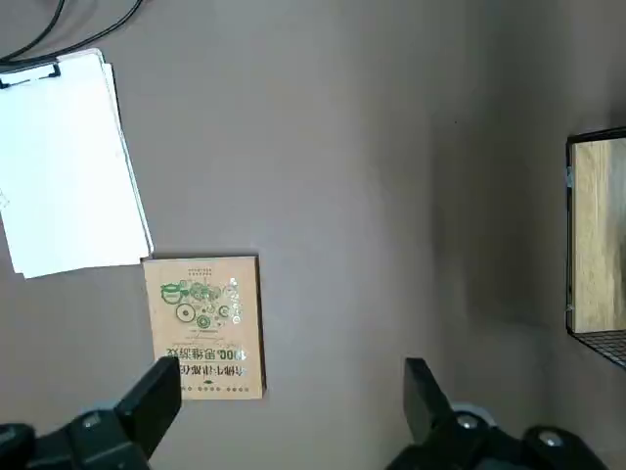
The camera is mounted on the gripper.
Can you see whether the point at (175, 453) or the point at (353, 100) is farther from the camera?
The point at (175, 453)
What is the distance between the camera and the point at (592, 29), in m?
0.516 metres
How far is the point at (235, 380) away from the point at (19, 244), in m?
0.406 metres
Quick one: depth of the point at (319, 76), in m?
0.541 metres
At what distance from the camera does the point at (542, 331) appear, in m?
0.588 metres
